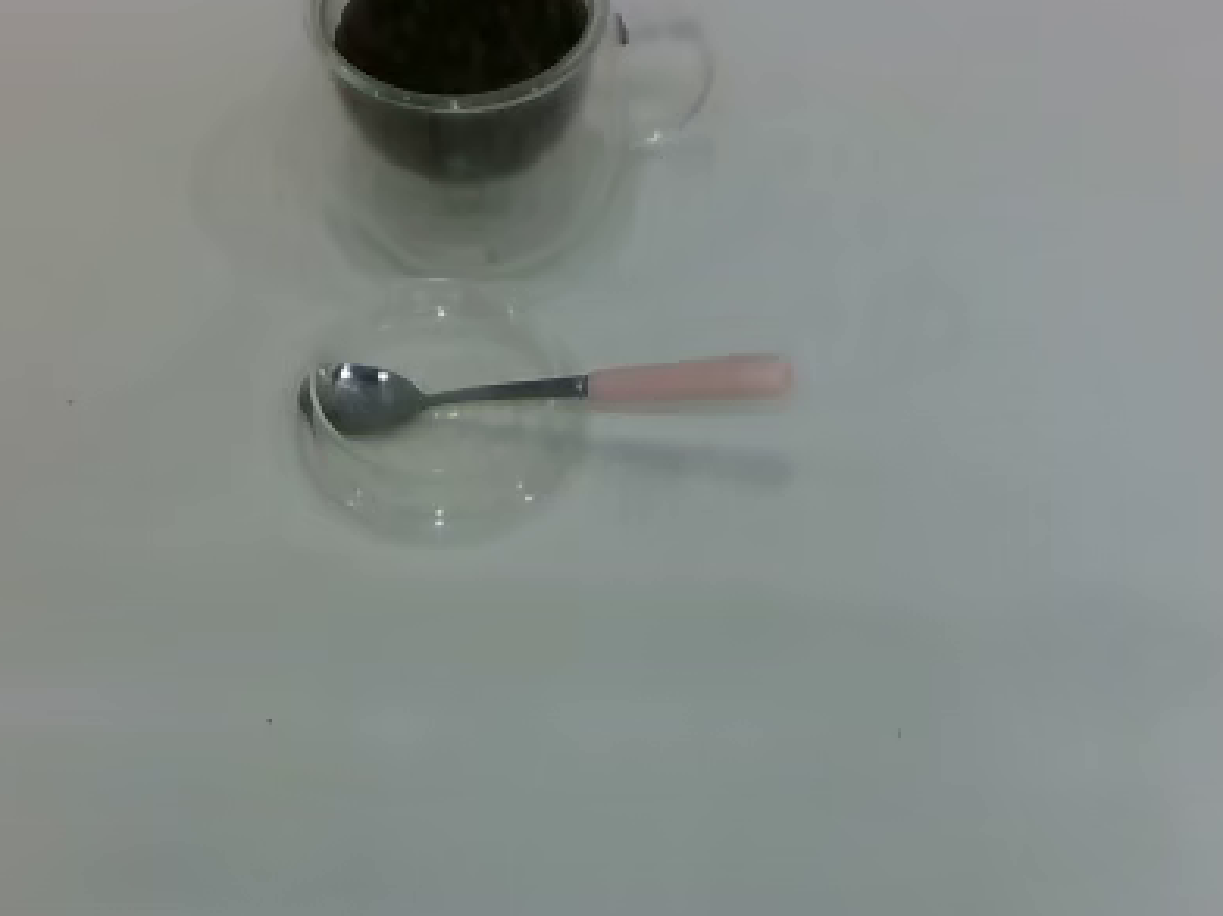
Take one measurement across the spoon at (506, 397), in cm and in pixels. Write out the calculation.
Physical size: about 14.3 cm
Endpoints: (298, 400), (786, 393)
Size in the image = sqrt((786 - 298)^2 + (400 - 393)^2) = 488 px
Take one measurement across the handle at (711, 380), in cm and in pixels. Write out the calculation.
Physical size: about 5.9 cm
Endpoints: (588, 391), (791, 374)
Size in the image = sqrt((791 - 588)^2 + (391 - 374)^2) = 204 px
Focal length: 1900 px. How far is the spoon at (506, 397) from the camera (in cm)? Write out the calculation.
Distance from the camera = focal length * physical size / size in the image = 1900 * 14.3 / 488 = 55.7 cm
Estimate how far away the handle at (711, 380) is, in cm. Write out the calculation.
Distance from the camera = focal length * physical size / size in the image = 1900 * 5.9 / 204 = 55.0 cm
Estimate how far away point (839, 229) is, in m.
0.593
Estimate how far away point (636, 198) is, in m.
0.599
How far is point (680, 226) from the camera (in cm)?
59.4
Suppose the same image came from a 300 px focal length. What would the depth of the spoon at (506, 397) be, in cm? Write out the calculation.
Distance from the camera = focal length * physical size / size in the image = 300 * 14.3 / 488 = 8.8 cm
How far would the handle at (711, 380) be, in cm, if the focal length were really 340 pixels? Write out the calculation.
Distance from the camera = focal length * physical size / size in the image = 340 * 5.9 / 204 = 9.8 cm
